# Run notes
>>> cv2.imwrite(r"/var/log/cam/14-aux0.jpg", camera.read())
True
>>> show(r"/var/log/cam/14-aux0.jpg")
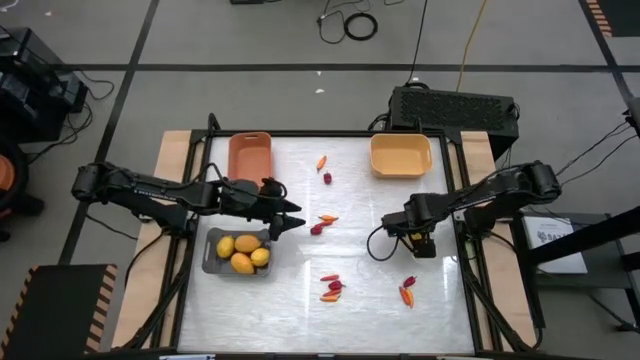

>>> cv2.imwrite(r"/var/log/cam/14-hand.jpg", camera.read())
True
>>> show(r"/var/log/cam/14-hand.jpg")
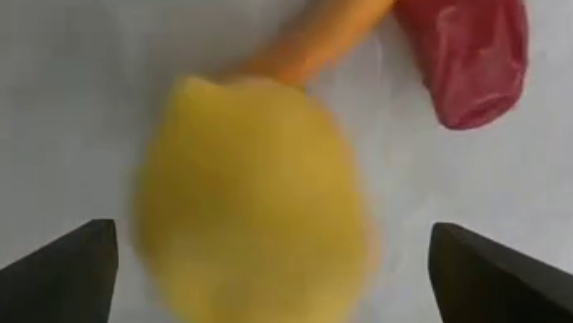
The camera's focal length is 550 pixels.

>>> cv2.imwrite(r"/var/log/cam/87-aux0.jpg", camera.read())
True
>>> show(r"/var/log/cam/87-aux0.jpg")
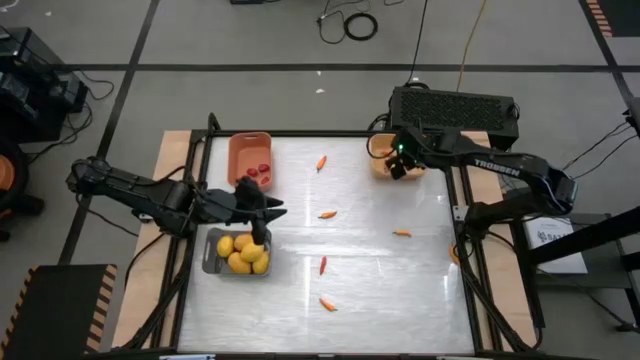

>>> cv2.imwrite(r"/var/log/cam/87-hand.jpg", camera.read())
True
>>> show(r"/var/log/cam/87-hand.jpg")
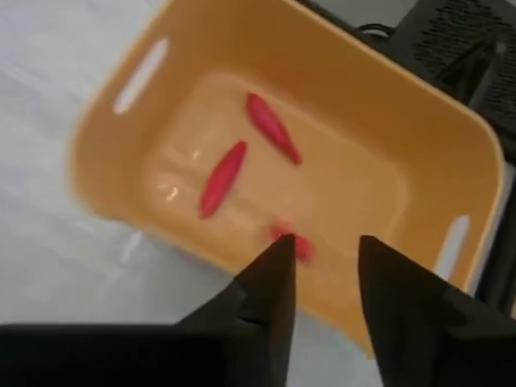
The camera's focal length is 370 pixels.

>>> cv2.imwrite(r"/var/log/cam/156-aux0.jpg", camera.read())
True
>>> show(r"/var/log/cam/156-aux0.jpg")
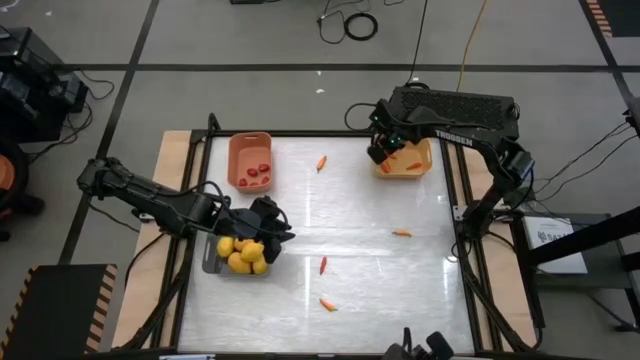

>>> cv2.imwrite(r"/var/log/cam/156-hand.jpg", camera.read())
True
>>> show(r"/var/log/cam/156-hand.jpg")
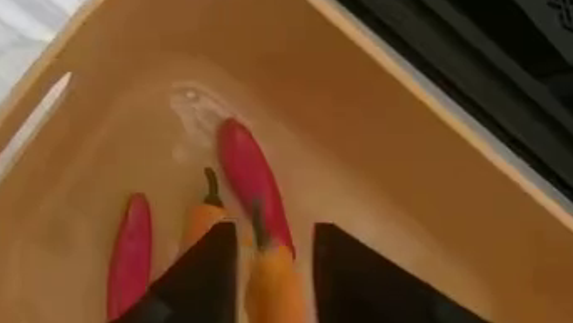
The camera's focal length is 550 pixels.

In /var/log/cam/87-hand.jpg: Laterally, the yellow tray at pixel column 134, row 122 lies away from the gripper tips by 0.100 meters to the left.
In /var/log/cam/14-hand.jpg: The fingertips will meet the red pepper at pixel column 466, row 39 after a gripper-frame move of 0.039 meters to the right, 0.038 meters up and 0.018 meters forward.
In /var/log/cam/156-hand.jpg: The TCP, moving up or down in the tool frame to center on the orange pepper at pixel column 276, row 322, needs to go 0.075 meters down.
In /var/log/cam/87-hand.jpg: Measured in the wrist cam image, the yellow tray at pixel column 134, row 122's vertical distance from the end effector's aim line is 0.017 meters up.
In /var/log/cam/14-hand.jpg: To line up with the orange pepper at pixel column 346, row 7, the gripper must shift right.
